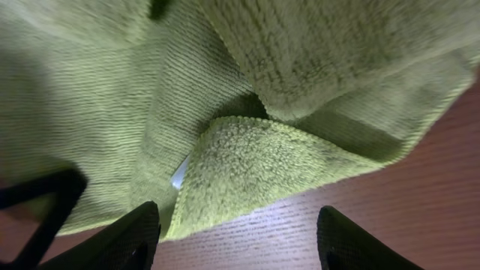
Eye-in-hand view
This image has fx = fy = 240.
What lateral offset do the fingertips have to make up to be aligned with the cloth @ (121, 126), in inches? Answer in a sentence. I need to move sideways to line up with the cloth @ (121, 126), and the move is 2.5 in left.
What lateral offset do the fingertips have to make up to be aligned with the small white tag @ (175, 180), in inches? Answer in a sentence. I need to move sideways to line up with the small white tag @ (175, 180), and the move is 1.2 in left.
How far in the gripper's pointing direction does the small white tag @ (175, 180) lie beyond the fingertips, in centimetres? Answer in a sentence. The forward offset of the small white tag @ (175, 180) from the gripper's fingertips along the approach axis is 3.0 cm.
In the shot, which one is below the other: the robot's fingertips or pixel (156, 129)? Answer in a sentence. In the shot, the robot's fingertips are below pixel (156, 129).
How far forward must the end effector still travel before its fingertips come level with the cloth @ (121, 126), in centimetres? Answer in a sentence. Moving straight along its axis, the tool tip reaches the level of the cloth @ (121, 126) after 5.1 cm.
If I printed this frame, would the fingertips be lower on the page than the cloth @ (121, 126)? Yes.
